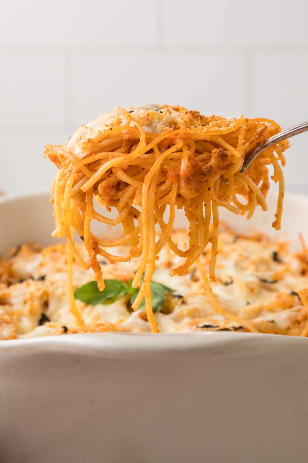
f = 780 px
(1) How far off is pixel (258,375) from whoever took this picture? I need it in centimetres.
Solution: 33.2 centimetres.
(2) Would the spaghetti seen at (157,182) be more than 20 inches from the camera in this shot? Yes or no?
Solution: No.
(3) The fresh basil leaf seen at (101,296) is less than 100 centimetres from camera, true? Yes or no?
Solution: Yes.
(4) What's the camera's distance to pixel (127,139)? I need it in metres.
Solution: 0.356 metres.
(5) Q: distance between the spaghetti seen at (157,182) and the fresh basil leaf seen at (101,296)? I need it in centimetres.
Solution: 10.7 centimetres.
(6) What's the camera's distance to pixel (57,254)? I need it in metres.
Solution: 0.521 metres.
